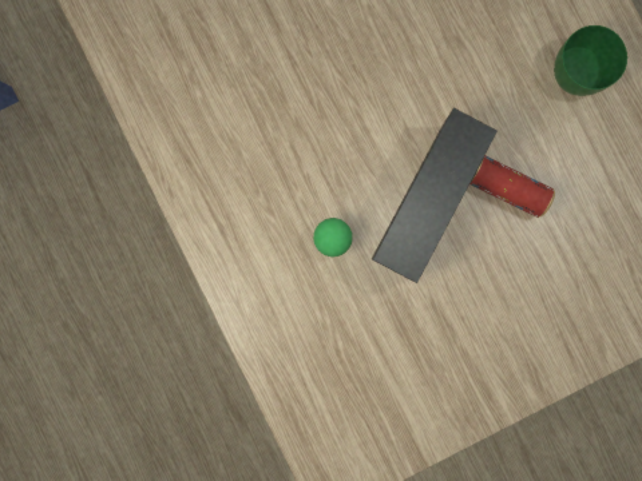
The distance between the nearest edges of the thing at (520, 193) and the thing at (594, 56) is 6.1 inches.
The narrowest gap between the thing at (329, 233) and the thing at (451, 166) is 1.6 inches.
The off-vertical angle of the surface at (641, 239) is 90°.
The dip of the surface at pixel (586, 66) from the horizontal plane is 0°.
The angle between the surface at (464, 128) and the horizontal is 0°.
